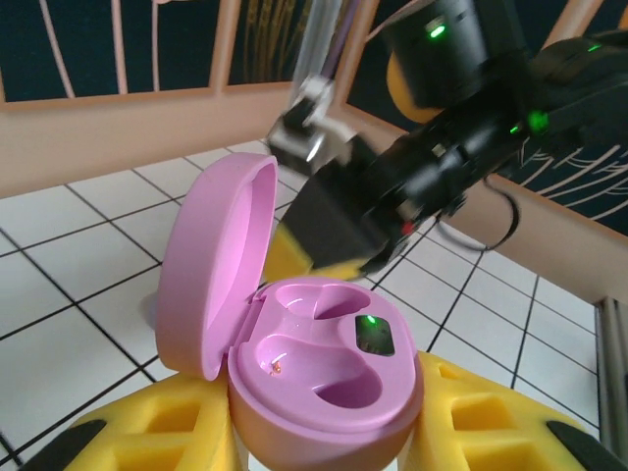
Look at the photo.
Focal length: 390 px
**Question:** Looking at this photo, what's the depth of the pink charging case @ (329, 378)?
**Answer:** Approx. 7.8 centimeters

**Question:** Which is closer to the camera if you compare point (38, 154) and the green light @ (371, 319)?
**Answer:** The green light @ (371, 319)

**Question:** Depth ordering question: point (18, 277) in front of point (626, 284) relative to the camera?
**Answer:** Yes

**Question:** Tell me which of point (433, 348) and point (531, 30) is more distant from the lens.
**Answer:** Point (531, 30)

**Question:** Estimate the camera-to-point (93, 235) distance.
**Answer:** Approx. 45.8 centimeters

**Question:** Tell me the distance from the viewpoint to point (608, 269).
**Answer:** Approx. 69.4 centimeters

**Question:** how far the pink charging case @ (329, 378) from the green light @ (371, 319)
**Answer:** Approx. 2.2 centimeters

